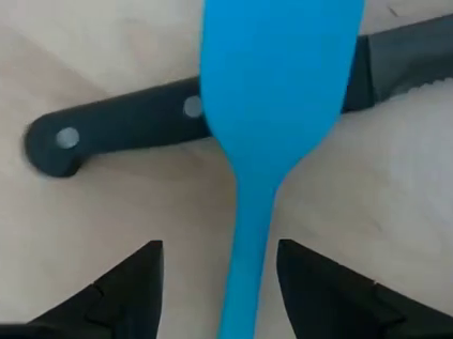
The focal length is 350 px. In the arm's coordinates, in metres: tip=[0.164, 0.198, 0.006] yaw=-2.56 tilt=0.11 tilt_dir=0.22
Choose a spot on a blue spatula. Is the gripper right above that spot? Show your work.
Blue spatula: at (253, 160)
Spot straight below the gripper: (220, 223)
Gap right in the picture ≈ 0.009 m
Gap up in the picture ≈ 0.028 m
Picture right, in the arm's axes = (cos(yaw), sin(yaw)) = (cos(-2.56), sin(-2.56)) = (-0.836, -0.549)
Picture up, in the arm's axes = (-sin(yaw), cos(yaw)) = (0.549, -0.836)
Move = gap right * picture right + gap up * picture up = 0.009 * (-0.836, -0.549) + 0.028 * (0.549, -0.836) = (0.008, -0.028) m
Target = tip + move = (0.164, 0.198) + (0.008, -0.028) = (0.172, 0.170) m
Length of the move = sqrt(0.008^2 + (-0.028)^2) = 0.029 m
Lined up (within 0.02 m)? 0.029 >= 0.02, so no
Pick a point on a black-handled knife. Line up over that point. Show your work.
Black-handled knife: at (125, 118)
Spot straight below the gripper: (220, 223)
Gap right in the picture ≈ -0.031 m
Gap up in the picture ≈ 0.040 m
Picture right, in the arm's axes = (cos(yaw), sin(yaw)) = (cos(-2.56), sin(-2.56)) = (-0.836, -0.549)
Picture up, in the arm's axes = (-sin(yaw), cos(yaw)) = (0.549, -0.836)
Move = gap right * picture right + gap up * picture up = -0.031 * (-0.836, -0.549) + 0.040 * (0.549, -0.836) = (0.048, -0.016) m
Target = tip + move = (0.164, 0.198) + (0.048, -0.016) = (0.212, 0.182) m
Length of the move = sqrt(0.048^2 + (-0.016)^2) = 0.051 m
Lined up before the move (within 0.02 m)? 0.051 >= 0.02, so no
